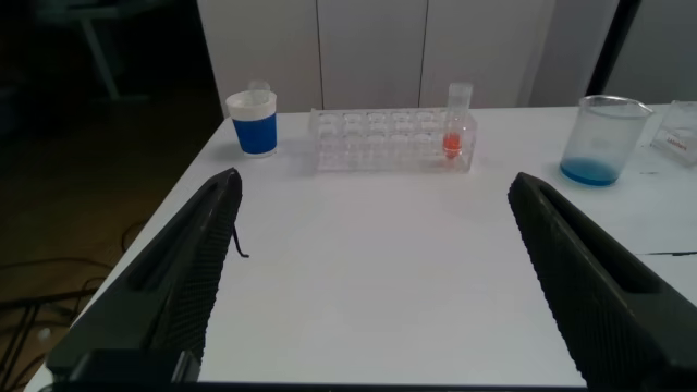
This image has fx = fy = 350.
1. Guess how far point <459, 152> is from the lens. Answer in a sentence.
I'd estimate 51.3 centimeters.
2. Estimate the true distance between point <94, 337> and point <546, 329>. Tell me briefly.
34.3 centimeters or so.
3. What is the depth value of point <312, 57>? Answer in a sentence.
That's 134.0 centimeters.
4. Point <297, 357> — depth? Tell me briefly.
Roughly 29.4 centimeters.
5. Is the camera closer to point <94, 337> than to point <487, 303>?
Yes
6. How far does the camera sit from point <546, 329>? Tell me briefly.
Close to 30.6 centimeters.
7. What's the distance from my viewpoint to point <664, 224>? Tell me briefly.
Roughly 41.1 centimeters.
